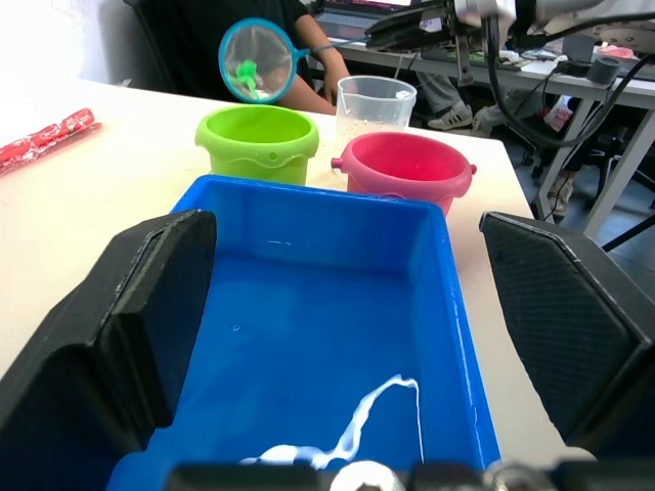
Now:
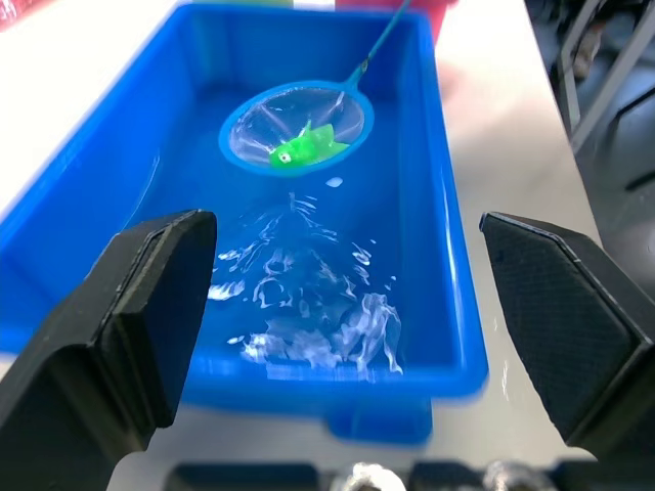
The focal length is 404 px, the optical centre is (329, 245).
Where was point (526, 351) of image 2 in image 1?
on the gripper
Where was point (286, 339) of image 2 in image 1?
out of view
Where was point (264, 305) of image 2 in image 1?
hidden
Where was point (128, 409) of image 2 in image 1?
on the gripper
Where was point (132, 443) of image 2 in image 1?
on the gripper
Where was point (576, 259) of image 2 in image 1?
on the gripper
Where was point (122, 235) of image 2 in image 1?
on the gripper
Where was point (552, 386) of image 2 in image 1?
on the gripper
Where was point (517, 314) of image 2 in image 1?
on the gripper
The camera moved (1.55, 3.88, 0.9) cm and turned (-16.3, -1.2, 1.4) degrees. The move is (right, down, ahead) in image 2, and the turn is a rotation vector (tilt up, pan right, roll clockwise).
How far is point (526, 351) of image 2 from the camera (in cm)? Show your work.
Same point in image 1: it moves with the camera, so can't triangulate
Depth ≈ 8.0 cm
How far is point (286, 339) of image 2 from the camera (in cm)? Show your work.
Same point in image 1: out of view, so can't triangulate
Depth ≈ 20.6 cm
